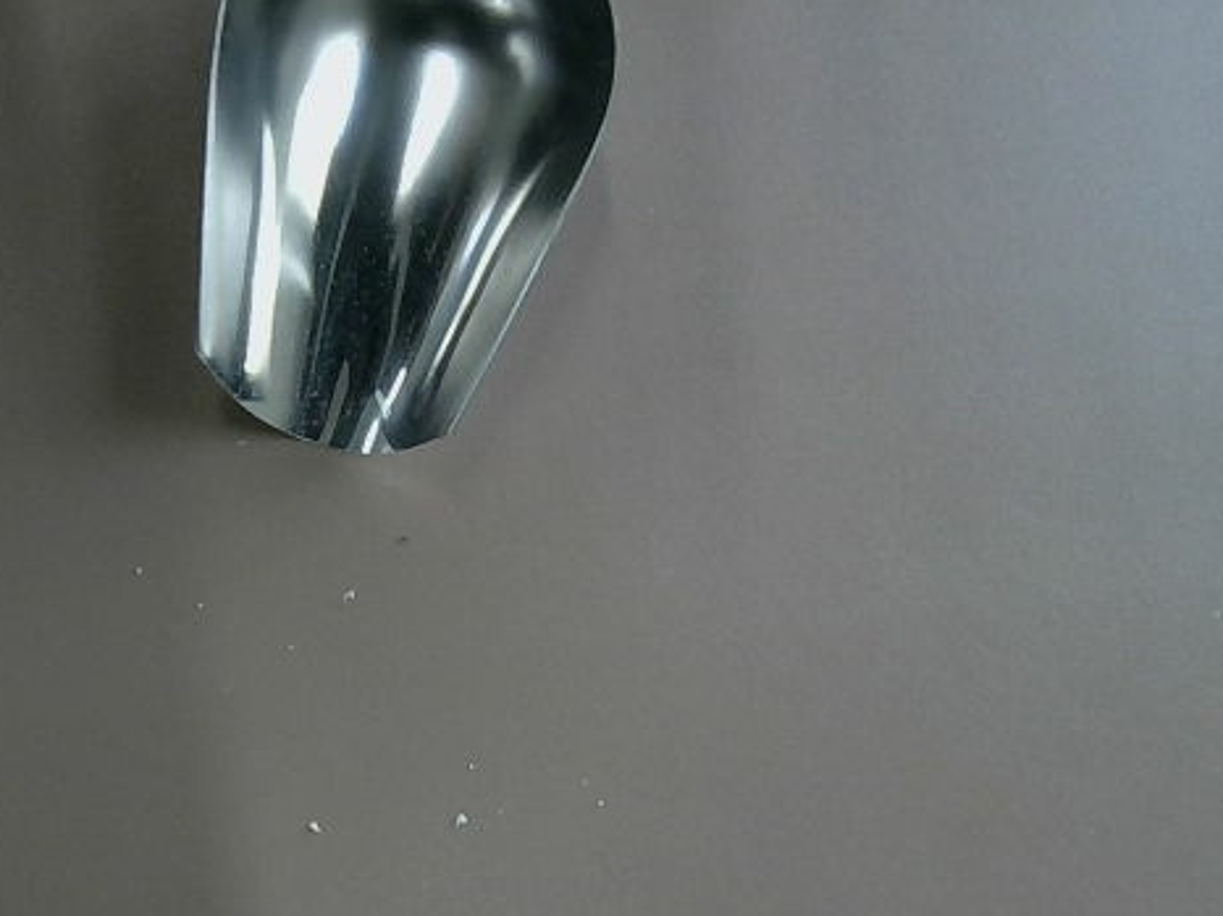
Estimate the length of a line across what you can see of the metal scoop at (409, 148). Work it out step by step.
Physical size ≈ 9.4 cm
Endpoints: (206, 133), (585, 162)
Apparent size = √((585 - 206)² + (162 - 133)²) = 380 px
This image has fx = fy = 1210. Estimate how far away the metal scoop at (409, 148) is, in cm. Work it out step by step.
Depth = focal length × physical size / apparent size = 1210 × 9.4 / 380 = 29.9 cm
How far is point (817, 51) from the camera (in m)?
0.340
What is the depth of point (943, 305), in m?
0.341
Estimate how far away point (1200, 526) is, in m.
0.345
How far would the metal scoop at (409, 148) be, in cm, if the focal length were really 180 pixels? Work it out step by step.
Depth = focal length × physical size / apparent size = 180 × 9.4 / 380 = 4.5 cm
